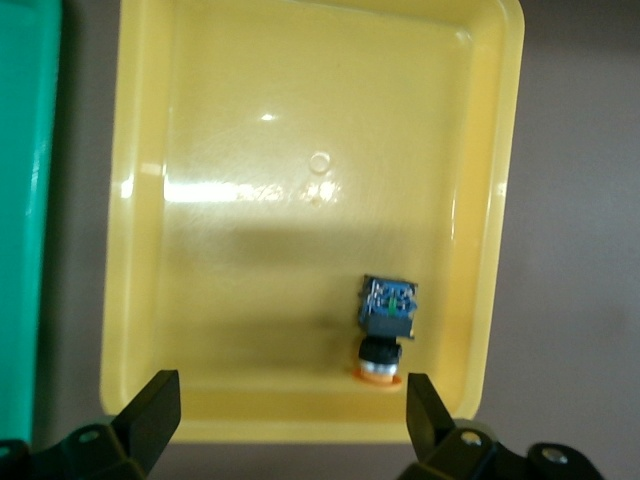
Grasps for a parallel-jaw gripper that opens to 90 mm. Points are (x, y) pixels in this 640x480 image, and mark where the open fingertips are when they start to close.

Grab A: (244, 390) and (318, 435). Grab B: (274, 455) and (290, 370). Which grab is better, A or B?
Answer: B

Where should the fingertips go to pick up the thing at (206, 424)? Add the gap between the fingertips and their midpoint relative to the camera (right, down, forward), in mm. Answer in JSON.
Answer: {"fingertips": [[280, 457], [303, 368]], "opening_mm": 71, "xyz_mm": [-23, 129, 289]}

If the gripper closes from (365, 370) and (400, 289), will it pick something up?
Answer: No

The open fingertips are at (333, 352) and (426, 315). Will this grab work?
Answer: Yes

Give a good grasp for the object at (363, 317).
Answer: [[343, 332], [421, 329]]

